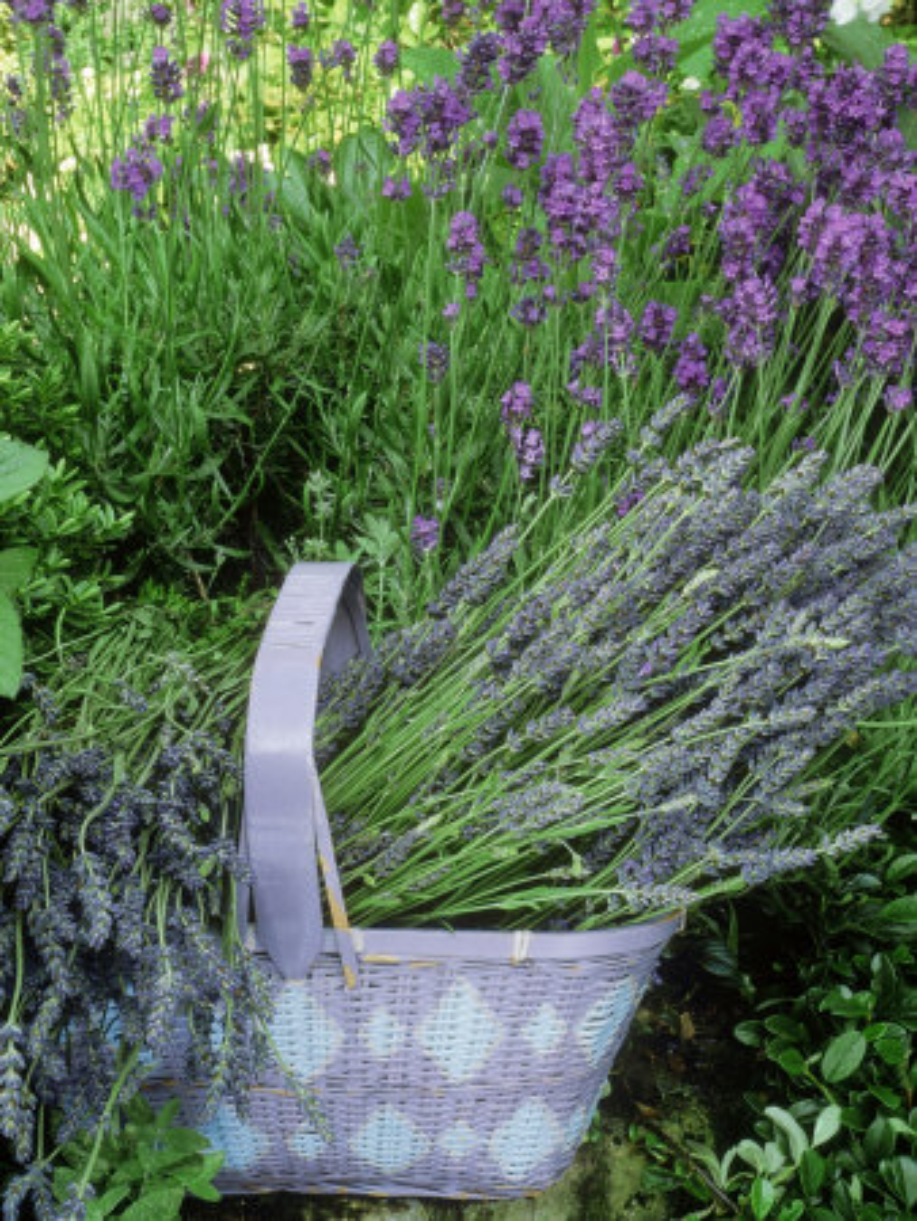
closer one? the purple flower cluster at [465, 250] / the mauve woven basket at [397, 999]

mauve woven basket

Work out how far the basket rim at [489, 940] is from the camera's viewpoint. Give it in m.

1.16

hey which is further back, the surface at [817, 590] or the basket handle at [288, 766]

surface at [817, 590]

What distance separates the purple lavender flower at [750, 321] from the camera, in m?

1.34

